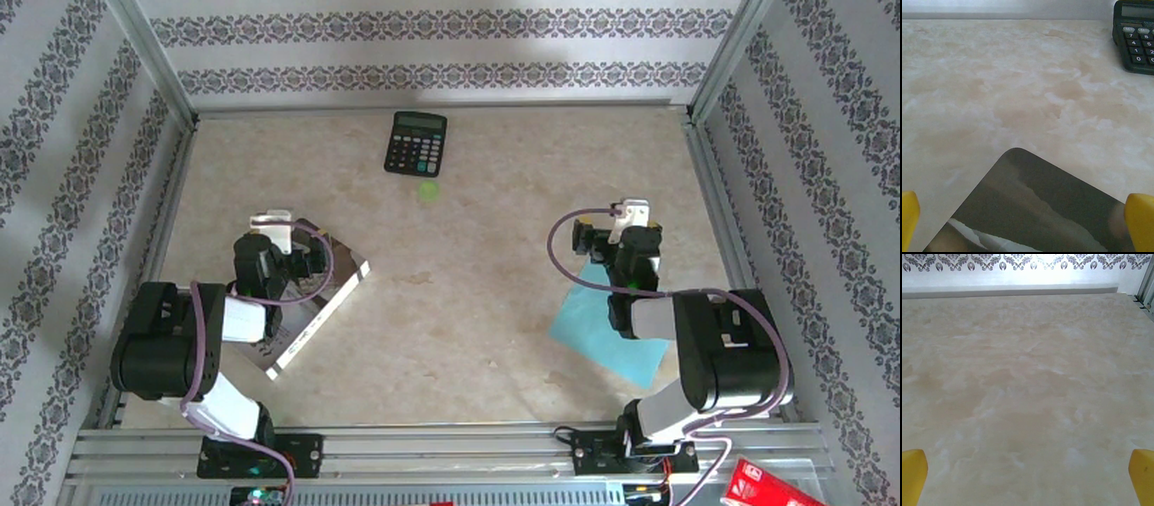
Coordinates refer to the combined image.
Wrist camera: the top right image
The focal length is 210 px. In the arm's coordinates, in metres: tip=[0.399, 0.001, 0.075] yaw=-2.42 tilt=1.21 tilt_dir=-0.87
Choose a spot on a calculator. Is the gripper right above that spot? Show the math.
Calculator: pixel (1153, 35)
Going straight down, the gripper lands at: (1016, 237)
Offset right in the image ~ 0.195 m
Offset up in the image ~ 0.265 m
Image right, in the arm's axes = (cos(yaw), sin(yaw)) = (cos(-2.42), sin(-2.42)) = (-0.751, -0.661)
Image up, in the arm's axes = (-sin(yaw), cos(yaw)) = (0.661, -0.751)
Move = offset right * image right + offset up * image up = 0.195 * (-0.751, -0.661) + 0.265 * (0.661, -0.751) = (0.029, -0.328) m
Goal = tip + move = (0.399, 0.001) + (0.029, -0.328) = (0.428, -0.327) m
Distance to move = sqrt(0.029**2 + (-0.328)**2) = 0.329 m
Lined up (within 0.02 m)? 0.329 >= 0.02, so no
